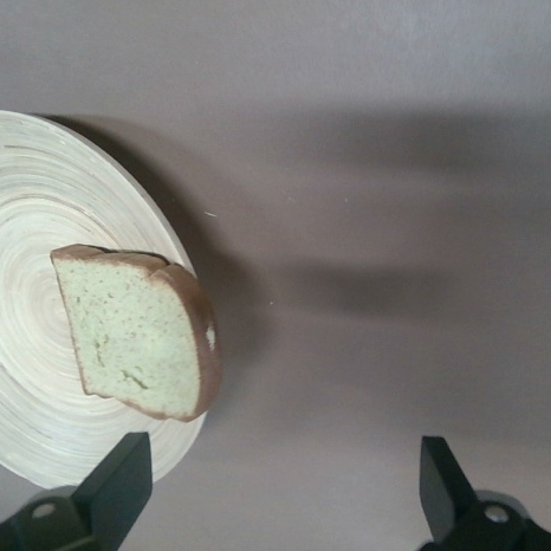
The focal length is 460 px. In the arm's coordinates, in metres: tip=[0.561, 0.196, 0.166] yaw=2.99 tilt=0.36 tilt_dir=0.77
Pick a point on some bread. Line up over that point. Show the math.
Bread: at (140, 310)
Where the gripper would land: (356, 271)
Gap right in the picture: about -0.138 m
Gap up in the picture: about -0.018 m
Picture right, in the arm's axes = (cos(yaw), sin(yaw)) = (cos(2.99), sin(2.99)) = (-0.989, 0.151)
Picture up, in the arm's axes = (-sin(yaw), cos(yaw)) = (-0.151, -0.989)
Move = gap right * picture right + gap up * picture up = -0.138 * (-0.989, 0.151) + (-0.018) * (-0.151, -0.989) = (0.139, -0.003) m
New position = tip + move = (0.561, 0.196) + (0.139, -0.003) = (0.700, 0.193) m
Distance to move = sqrt(0.139^2 + (-0.003)^2) = 0.139 m
Lined up before the move (within 0.02 m)? 0.139 >= 0.02, so no
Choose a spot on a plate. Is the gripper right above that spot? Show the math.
Plate: at (28, 189)
Where the gripper would land: (356, 271)
Gap right in the picture: about -0.242 m
Gap up in the picture: about 0.052 m
Picture right, in the arm's axes = (cos(yaw), sin(yaw)) = (cos(2.99), sin(2.99)) = (-0.989, 0.151)
Picture up, in the arm's axes = (-sin(yaw), cos(yaw)) = (-0.151, -0.989)
Move = gap right * picture right + gap up * picture up = -0.242 * (-0.989, 0.151) + 0.052 * (-0.151, -0.989) = (0.231, -0.088) m
New position = tip + move = (0.561, 0.196) + (0.231, -0.088) = (0.792, 0.108) m
Distance to move = sqrt(0.231^2 + (-0.088)^2) = 0.247 m
Lined up (within 0.02 m)? 0.247 >= 0.02, so no
